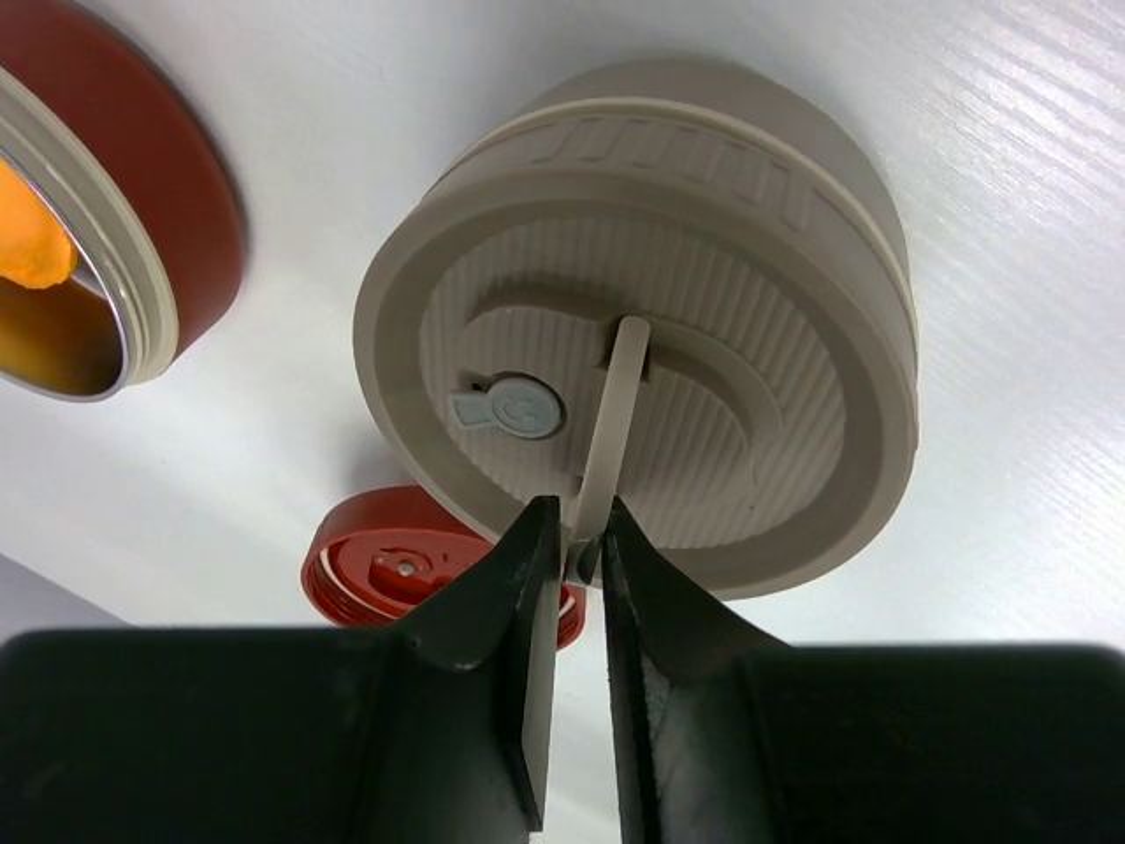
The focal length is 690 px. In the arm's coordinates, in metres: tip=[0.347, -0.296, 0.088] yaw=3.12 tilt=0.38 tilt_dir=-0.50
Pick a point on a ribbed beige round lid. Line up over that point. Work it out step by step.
Ribbed beige round lid: at (721, 333)
Going straight down, the gripper lands at: (590, 481)
Offset right in the picture ≈ 0.024 m
Offset up in the picture ≈ 0.043 m
Picture right, in the arm's axes = (cos(yaw), sin(yaw)) = (cos(3.12), sin(3.12)) = (-1.000, 0.022)
Picture up, in the arm's axes = (-sin(yaw), cos(yaw)) = (-0.022, -1.000)
Move = offset right × picture right + offset up × picture up = 0.024 × (-1.000, 0.022) + 0.043 × (-0.022, -1.000) = (-0.025, -0.042) m
Goal = tip + move = (0.347, -0.296) + (-0.025, -0.042) = (0.322, -0.338) m
Length of the move = √((-0.025)² + (-0.042)²) = 0.049 m
Lined up before moving (within 0.02 m)? 0.049 ≥ 0.02, so no
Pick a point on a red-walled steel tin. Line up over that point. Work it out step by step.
Red-walled steel tin: at (167, 194)
Going straight down, the gripper lands at: (590, 481)
Offset right in the picture ≈ -0.133 m
Offset up in the picture ≈ 0.040 m
Picture right, in the arm's axes = (cos(yaw), sin(yaw)) = (cos(3.12), sin(3.12)) = (-1.000, 0.022)
Picture up, in the arm's axes = (-sin(yaw), cos(yaw)) = (-0.022, -1.000)
Move = offset right × picture right + offset up × picture up = -0.133 × (-1.000, 0.022) + 0.040 × (-0.022, -1.000) = (0.132, -0.043) m
Goal = tip + move = (0.347, -0.296) + (0.132, -0.043) = (0.479, -0.339) m
Length of the move = √(0.132² + (-0.043)²) = 0.139 m
Lined up before moving (within 0.02 m)? 0.139 ≥ 0.02, so no
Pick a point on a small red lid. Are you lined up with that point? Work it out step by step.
Small red lid: at (380, 563)
Going straight down, the gripper lands at: (590, 481)
Offset right in the picture ≈ -0.106 m
Offset up in the picture ≈ -0.120 m
Picture right, in the arm's axes = (cos(yaw), sin(yaw)) = (cos(3.12), sin(3.12)) = (-1.000, 0.022)
Picture up, in the arm's axes = (-sin(yaw), cos(yaw)) = (-0.022, -1.000)
Move = offset right × picture right + offset up × picture up = -0.106 × (-1.000, 0.022) + (-0.120) × (-0.022, -1.000) = (0.109, 0.118) m
Goal = tip + move = (0.347, -0.296) + (0.109, 0.118) = (0.456, -0.178) m
Length of the move = √(0.109² + 0.118²) = 0.161 m
Lined up (within 0.02 m)? 0.161 ≥ 0.02, so no
